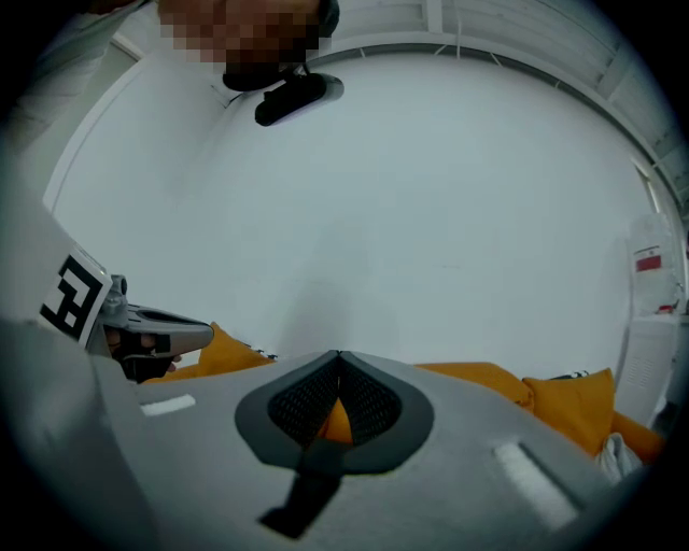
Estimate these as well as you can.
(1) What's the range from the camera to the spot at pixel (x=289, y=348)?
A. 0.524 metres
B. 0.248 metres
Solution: A
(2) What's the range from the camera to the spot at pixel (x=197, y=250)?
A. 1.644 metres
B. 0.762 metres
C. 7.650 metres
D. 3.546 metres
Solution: B
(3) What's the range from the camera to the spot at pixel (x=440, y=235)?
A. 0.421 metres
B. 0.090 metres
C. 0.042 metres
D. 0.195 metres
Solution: A
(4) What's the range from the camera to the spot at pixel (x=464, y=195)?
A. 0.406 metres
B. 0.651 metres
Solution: A
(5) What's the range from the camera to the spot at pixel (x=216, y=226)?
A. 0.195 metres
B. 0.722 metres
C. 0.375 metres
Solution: B
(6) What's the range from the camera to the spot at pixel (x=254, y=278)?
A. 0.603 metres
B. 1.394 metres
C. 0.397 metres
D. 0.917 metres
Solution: A
